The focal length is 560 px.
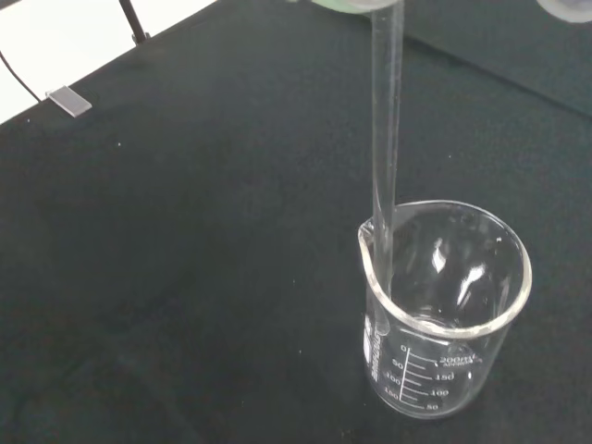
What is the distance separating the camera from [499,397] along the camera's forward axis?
29.5 cm

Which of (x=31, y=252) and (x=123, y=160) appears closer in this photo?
(x=31, y=252)

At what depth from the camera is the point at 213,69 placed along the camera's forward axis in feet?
1.628

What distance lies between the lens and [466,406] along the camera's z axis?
0.293 m

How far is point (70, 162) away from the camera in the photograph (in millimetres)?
433

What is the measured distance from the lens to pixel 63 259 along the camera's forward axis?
14.73 inches

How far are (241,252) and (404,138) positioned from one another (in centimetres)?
15.4

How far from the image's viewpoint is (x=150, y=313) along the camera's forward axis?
1.125 ft

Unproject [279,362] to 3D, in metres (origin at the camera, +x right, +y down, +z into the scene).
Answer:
(-0.011, 0.078, 0.316)

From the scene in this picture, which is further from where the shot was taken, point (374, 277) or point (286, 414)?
point (286, 414)

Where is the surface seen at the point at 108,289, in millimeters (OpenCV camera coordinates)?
(-119, 42, 356)

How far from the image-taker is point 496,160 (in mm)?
402

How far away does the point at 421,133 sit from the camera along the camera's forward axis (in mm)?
426

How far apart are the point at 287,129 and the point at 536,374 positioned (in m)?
0.247

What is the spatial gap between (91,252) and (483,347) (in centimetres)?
25.9

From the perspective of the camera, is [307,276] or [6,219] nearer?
[307,276]

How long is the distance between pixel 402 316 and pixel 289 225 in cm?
16.8

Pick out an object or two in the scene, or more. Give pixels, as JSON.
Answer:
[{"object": "glass rod", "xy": [387, 138]}, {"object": "clear glass beaker", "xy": [444, 311]}]
